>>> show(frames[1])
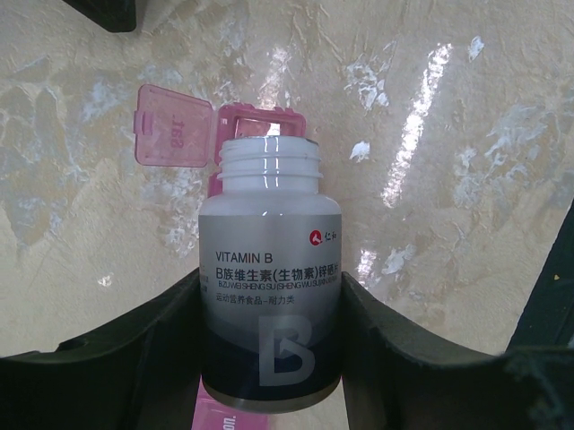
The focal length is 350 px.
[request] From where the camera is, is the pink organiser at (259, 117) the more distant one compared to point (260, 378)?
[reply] Yes
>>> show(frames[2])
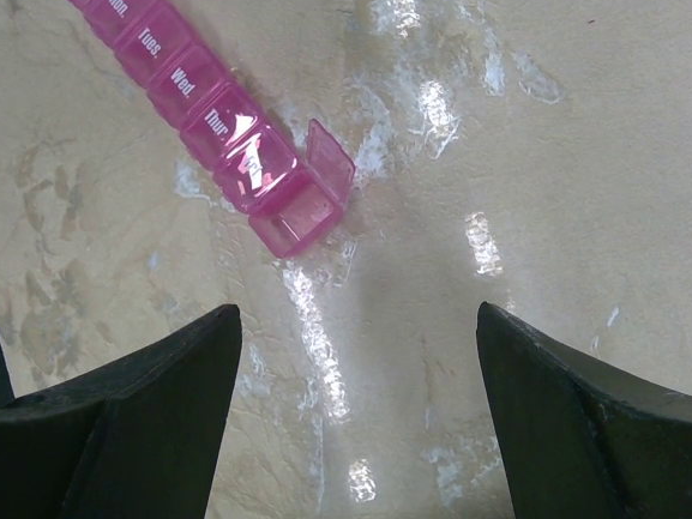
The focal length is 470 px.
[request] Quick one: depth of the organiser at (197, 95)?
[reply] 23.2 centimeters
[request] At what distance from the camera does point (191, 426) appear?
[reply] 10.7 centimeters
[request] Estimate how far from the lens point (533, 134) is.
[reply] 22.2 centimeters
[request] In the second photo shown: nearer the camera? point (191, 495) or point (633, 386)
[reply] Point (633, 386)
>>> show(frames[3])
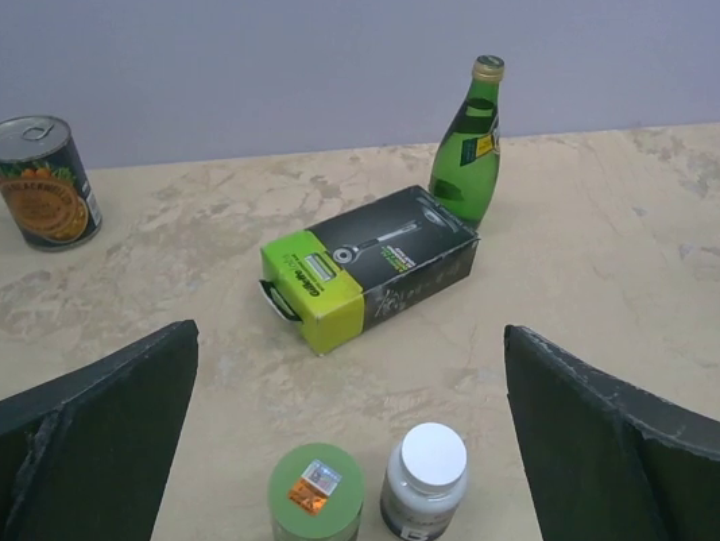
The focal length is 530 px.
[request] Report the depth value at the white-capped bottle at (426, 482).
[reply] 29.6 centimeters
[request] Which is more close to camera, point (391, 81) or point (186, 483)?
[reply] Point (186, 483)
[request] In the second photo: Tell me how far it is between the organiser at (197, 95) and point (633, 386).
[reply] 22.1 centimeters
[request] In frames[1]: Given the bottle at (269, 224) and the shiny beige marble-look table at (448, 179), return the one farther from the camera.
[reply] The shiny beige marble-look table
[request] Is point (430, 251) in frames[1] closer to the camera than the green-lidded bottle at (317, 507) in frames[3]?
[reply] Yes
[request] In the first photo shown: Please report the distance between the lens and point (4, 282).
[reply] 19.4 centimeters
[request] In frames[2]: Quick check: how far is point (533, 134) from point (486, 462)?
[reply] 15.9 centimeters
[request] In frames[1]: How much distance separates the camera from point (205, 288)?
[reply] 11.6 centimeters
